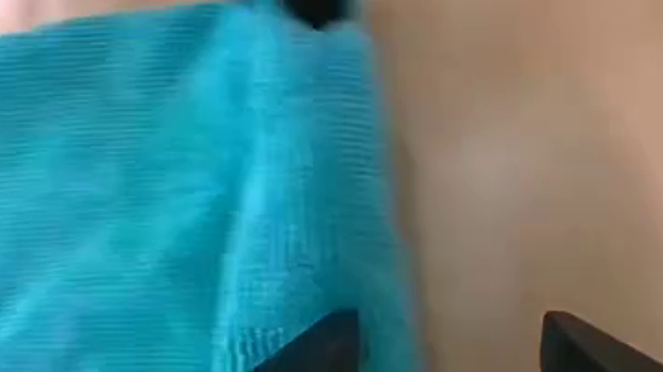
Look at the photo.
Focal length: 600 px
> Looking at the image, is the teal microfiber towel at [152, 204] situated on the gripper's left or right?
left
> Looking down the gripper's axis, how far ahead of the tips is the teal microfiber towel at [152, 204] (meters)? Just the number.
0.049
